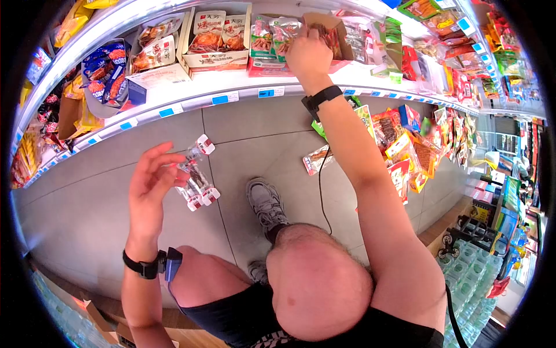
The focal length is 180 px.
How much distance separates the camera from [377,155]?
0.957 feet

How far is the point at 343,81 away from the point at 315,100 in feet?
1.031

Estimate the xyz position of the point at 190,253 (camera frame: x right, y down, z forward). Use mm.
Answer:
(-224, 205, 362)

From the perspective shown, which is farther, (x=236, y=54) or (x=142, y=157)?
(x=236, y=54)

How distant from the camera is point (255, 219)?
0.647m

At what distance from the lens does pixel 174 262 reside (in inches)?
9.43

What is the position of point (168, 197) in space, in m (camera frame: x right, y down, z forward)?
(-0.417, 0.100, 0.549)

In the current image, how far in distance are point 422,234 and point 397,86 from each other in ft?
3.730

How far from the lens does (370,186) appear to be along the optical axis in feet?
0.942

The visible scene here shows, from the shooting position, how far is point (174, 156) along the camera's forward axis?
0.806ft

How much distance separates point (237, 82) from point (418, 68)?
27.81 inches

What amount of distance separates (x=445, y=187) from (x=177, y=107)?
181.8 centimetres

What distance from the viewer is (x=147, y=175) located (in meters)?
0.213

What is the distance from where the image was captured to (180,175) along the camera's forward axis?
0.263 m

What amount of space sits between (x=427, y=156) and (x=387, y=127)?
11.96 inches

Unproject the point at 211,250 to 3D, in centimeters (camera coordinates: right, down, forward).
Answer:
(-28.7, 32.5, 62.9)

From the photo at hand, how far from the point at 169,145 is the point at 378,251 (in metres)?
0.350

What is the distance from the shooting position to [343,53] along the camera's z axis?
1.395 feet

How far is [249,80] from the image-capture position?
0.467 metres
